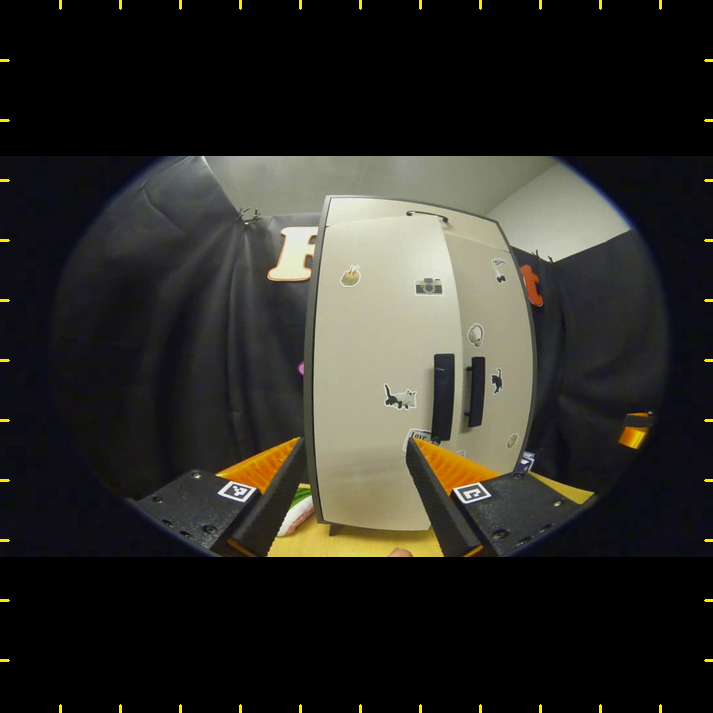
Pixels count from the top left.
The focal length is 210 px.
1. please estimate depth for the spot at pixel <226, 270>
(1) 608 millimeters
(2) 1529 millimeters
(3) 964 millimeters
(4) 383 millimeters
(1)
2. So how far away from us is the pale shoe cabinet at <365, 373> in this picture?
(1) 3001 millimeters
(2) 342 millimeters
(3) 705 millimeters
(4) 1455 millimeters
(2)
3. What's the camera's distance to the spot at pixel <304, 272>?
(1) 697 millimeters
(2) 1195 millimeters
(1)
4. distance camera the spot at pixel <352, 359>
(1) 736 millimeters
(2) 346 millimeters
(2)
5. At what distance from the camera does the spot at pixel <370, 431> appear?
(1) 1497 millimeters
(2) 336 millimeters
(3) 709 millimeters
(2)
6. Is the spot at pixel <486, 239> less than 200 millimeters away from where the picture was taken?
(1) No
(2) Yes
(1)
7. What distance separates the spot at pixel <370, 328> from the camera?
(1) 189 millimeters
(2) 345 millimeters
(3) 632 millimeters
(2)
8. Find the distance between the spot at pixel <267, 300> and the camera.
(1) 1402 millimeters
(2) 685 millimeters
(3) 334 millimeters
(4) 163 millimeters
(2)
